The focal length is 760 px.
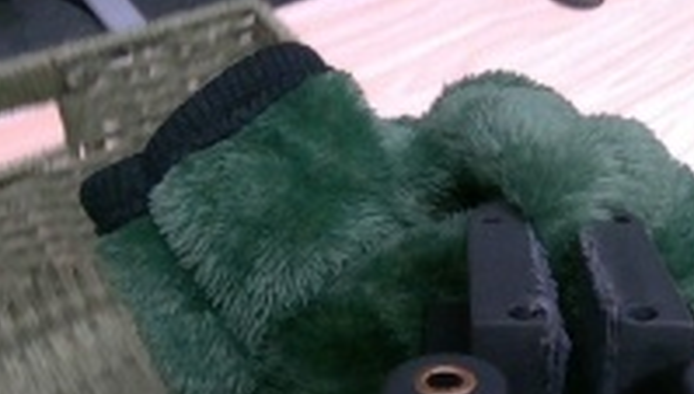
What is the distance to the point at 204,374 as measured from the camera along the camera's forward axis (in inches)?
5.01

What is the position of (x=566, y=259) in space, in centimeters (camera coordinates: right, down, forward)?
(3.1, 0.9, 10.5)

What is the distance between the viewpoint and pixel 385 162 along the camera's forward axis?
135 mm

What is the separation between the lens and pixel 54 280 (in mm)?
377

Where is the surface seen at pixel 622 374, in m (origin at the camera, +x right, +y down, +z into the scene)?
(0.029, 0.019, 0.076)

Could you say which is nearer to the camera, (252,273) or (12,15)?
(252,273)

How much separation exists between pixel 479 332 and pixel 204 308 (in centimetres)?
6.6

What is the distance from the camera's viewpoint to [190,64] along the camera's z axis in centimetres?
33.7

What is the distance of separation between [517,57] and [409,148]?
39.2 centimetres

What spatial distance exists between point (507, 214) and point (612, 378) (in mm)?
38

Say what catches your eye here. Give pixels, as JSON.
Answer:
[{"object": "black knitted cuff", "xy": [200, 116]}]

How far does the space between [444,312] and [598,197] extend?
0.118 feet

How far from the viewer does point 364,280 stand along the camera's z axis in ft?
0.387

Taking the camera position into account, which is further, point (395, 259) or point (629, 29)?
point (629, 29)

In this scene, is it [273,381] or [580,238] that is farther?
[273,381]

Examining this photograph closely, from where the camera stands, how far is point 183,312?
132mm

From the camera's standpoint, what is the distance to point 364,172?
0.134m

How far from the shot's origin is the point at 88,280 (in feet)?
1.240
